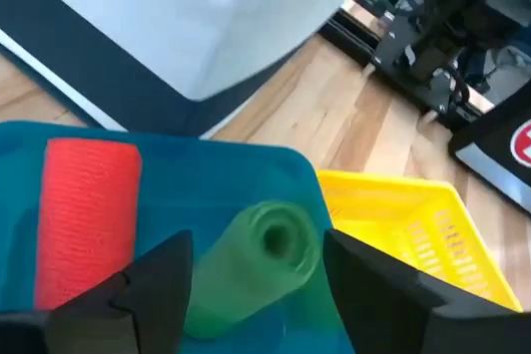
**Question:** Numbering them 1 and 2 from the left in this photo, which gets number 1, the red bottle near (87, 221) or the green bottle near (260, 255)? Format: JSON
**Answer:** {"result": "the red bottle"}

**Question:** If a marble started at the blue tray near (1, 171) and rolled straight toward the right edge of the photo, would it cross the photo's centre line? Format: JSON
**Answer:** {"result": "yes"}

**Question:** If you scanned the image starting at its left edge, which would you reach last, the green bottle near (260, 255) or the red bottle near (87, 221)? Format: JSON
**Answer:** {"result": "the green bottle"}

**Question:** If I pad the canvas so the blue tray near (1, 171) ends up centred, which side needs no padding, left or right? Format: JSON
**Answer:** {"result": "right"}

